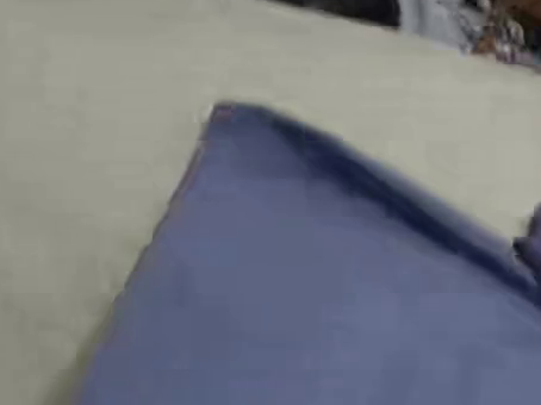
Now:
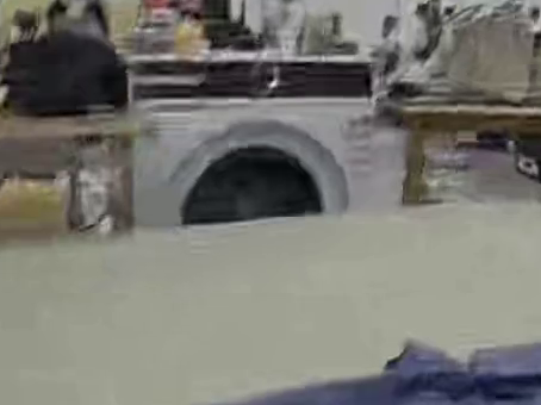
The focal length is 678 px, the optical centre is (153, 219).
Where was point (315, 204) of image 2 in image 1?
[393, 25]
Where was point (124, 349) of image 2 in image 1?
[227, 87]
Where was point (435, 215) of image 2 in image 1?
[514, 75]
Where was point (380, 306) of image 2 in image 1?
[477, 131]
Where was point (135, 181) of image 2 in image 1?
out of view
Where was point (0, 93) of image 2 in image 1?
out of view
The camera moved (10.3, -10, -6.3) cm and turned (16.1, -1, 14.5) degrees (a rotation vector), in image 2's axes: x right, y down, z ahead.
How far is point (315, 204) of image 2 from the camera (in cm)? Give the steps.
Match in image 1: (393, 25)
Lens distortion: too large to triangulate
Depth ≈ 161.2 cm
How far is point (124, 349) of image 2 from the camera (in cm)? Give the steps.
Match in image 1: (227, 87)
Lens distortion: small
With the camera's turn undone = (227, 87) rotated by (-16.1, 1, -14.5) degrees = (227, 262)
Shift in x = 227 - 124 = 103 px
Pixels from centre = 227 - 153 = 74 px
Depth = (focal length × move right - pixels from centre × move ahead) / shift = (678 × 10.3 - 74 × (-6.3)) / 103 = (6983.4 - (-466.2)) / 103 = 7449.6 / 103 = 72.3 cm
